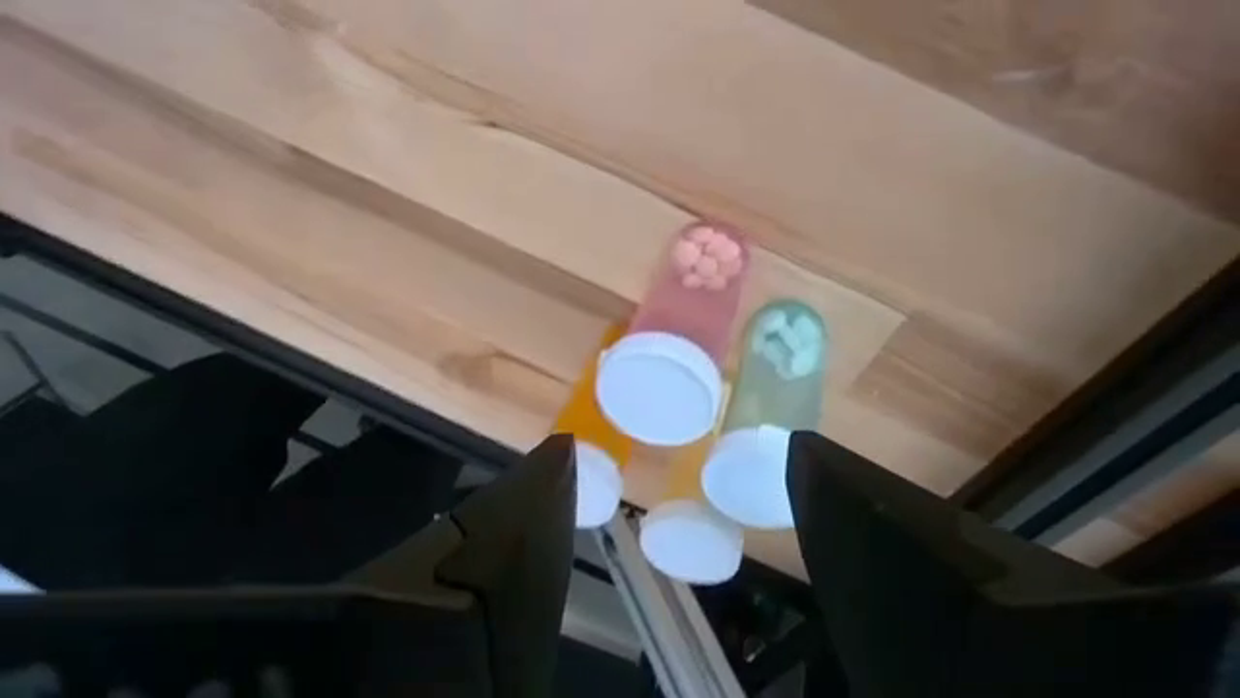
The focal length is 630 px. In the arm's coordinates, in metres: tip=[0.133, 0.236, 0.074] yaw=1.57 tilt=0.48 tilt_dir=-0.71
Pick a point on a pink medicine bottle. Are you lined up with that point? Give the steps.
Pink medicine bottle: pixel (661, 377)
Where the gripper would land: (771, 223)
Gap right in the picture ≈ -0.012 m
Gap up in the picture ≈ -0.005 m
Picture right, in the arm's axes = (cos(yaw), sin(yaw)) = (cos(1.57), sin(1.57)) = (0.001, 1.000)
Picture up, in the arm's axes = (-sin(yaw), cos(yaw)) = (-1.000, 0.001)
Move = gap right × picture right + gap up × picture up = -0.012 × (0.001, 1.000) + (-0.005) × (-1.000, 0.001) = (0.005, -0.012) m
Goal = tip + move = (0.133, 0.236) + (0.005, -0.012) = (0.138, 0.224) m
Length of the move = √(0.005² + (-0.012)²) = 0.013 m
Lined up (within 0.02 m)? 0.013 < 0.02, so yes
